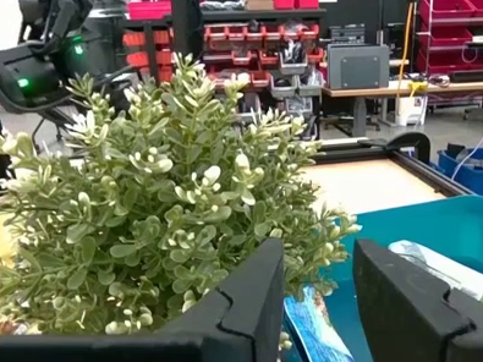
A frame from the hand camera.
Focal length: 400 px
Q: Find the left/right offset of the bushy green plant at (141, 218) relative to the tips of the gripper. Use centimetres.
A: 7 centimetres to the left, roughly.
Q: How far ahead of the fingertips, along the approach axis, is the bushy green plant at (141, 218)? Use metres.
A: 0.06 metres more.
